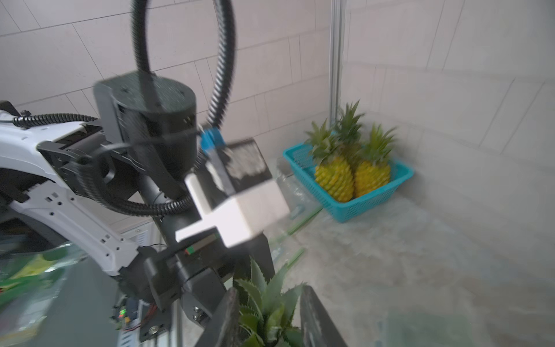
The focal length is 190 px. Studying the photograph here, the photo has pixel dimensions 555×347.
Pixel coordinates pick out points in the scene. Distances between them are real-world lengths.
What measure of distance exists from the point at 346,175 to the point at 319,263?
240 mm

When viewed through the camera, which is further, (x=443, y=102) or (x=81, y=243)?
(x=443, y=102)

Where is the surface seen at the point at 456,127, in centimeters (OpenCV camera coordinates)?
(42.2, -12.0, 43.8)

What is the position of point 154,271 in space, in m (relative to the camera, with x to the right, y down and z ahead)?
(-0.083, 0.059, 0.141)

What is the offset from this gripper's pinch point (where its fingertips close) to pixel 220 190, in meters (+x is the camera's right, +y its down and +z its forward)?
(-0.026, -0.047, 0.007)

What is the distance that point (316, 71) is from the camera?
27.68 inches

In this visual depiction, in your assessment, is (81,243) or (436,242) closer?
(81,243)

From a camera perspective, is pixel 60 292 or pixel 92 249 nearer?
pixel 92 249

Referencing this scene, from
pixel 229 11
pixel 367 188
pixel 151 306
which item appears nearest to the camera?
pixel 229 11

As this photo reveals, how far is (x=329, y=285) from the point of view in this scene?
0.46 metres

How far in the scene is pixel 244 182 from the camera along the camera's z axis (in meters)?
0.10

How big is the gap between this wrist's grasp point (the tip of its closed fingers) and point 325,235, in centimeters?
50.3

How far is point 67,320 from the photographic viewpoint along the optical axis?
1.669ft

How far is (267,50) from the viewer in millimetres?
619

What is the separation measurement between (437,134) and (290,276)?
489mm

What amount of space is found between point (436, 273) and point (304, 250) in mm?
298

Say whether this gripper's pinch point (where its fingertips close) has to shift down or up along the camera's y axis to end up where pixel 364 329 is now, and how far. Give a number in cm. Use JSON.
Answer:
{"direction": "down", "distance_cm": 21.8}

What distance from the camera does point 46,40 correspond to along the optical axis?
0.46 meters

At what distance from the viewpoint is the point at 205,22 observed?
0.54 m

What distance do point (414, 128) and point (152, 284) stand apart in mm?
641

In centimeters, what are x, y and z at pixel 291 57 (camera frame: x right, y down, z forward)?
(7.5, -39.6, 65.2)

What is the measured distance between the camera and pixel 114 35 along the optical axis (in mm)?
488

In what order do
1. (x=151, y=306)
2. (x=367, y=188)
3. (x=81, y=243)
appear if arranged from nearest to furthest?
1. (x=81, y=243)
2. (x=151, y=306)
3. (x=367, y=188)

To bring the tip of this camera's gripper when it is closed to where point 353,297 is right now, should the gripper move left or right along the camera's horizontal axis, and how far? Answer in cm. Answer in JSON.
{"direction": "right", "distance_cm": 18.7}

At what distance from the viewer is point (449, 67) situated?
0.41m

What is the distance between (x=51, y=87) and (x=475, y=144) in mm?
1012

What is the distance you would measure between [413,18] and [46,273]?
1244 mm
